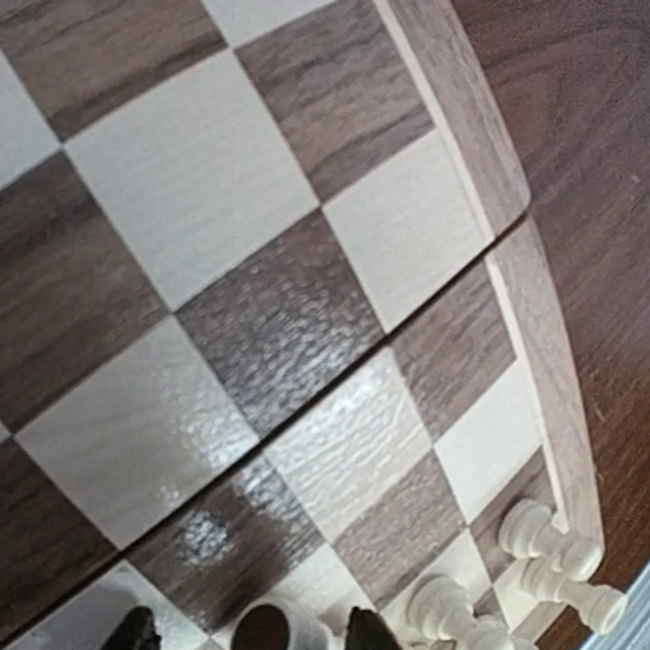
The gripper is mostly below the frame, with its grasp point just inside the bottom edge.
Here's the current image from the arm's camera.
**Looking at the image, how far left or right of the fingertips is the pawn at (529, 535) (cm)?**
7.1 right

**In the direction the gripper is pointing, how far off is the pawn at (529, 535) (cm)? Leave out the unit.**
3.3

